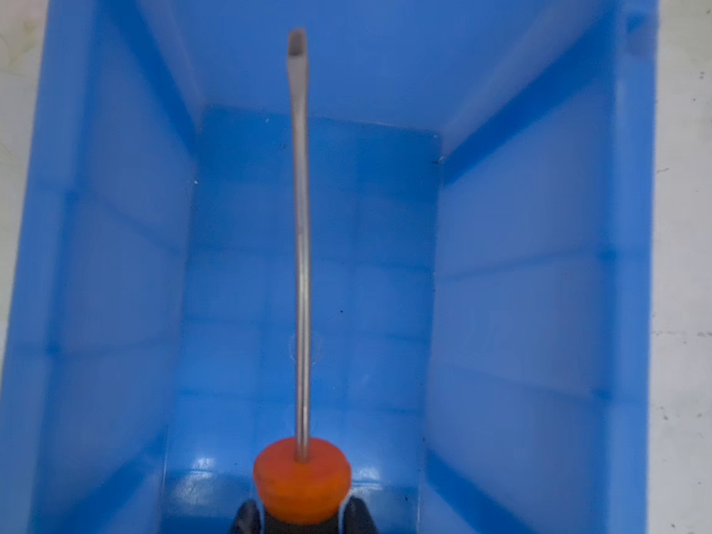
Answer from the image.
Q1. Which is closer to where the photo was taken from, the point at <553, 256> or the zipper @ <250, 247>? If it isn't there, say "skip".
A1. skip

Q2. Distance of the point at <579, 499> from the lens? I need it in meters.
A2. 0.111 meters.

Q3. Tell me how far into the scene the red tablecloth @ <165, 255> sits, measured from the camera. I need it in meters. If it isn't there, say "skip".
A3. skip

Q4. Give a pixel on a screwdriver, and its distance along the optical axis in meters. If it isn't there, say "skip".
A4. <301, 479>, 0.076 meters

